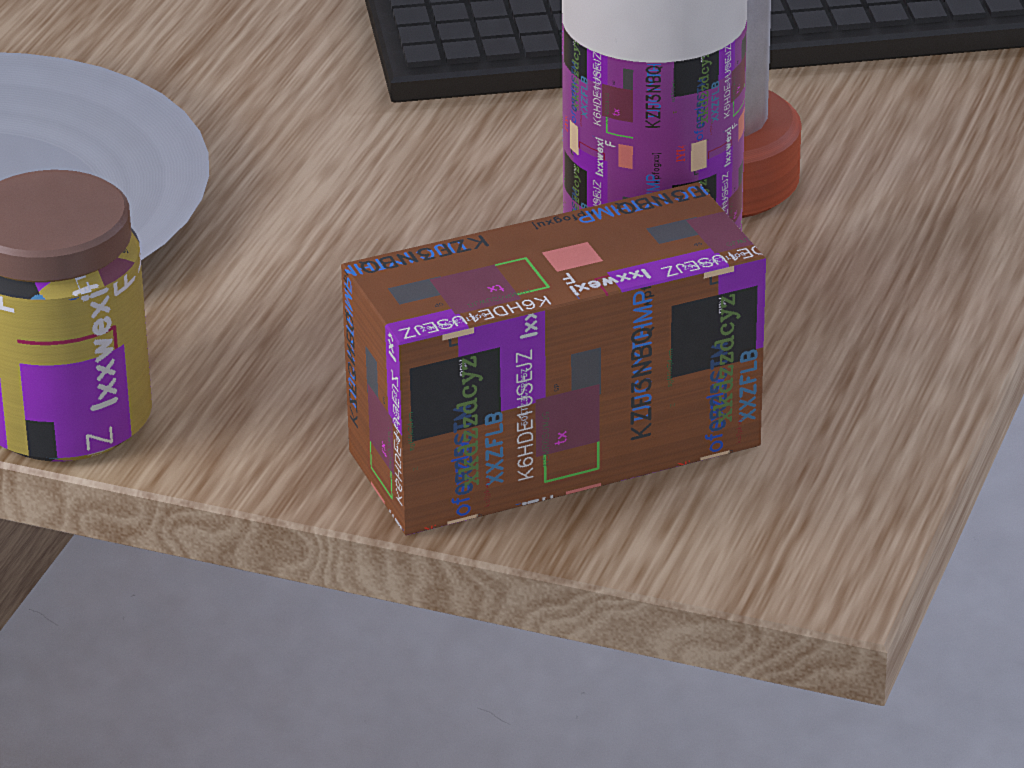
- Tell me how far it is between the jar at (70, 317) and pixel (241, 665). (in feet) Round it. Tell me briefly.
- Just about 3 feet.
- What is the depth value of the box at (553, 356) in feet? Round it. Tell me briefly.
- 5 feet or so.
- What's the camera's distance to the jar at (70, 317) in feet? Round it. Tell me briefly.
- Roughly 5 feet from the viewpoint.
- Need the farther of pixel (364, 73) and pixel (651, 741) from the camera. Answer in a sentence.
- Pixel (651, 741) is the farther one.
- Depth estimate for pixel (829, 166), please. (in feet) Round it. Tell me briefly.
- 6 feet or so.
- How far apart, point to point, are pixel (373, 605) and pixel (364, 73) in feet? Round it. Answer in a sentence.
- I'd say 3 feet.
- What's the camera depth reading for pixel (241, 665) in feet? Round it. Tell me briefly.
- About 8 feet from the camera.
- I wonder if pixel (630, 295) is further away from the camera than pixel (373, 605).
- no
